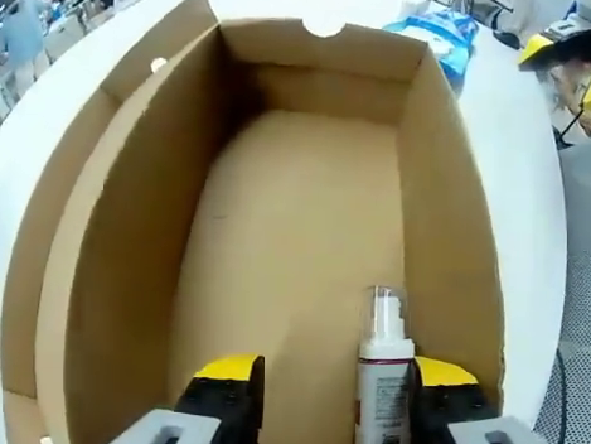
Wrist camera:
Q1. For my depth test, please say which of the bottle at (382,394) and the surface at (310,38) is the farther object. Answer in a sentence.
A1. The surface at (310,38) is farther.

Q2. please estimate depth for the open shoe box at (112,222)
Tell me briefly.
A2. Estimated at 10.3cm.

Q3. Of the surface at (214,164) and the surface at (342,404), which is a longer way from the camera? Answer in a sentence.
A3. The surface at (214,164) is the farther one.

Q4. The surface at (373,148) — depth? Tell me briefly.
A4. Maybe 20.6cm.

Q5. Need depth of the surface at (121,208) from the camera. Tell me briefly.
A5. 10.9cm, roughly.

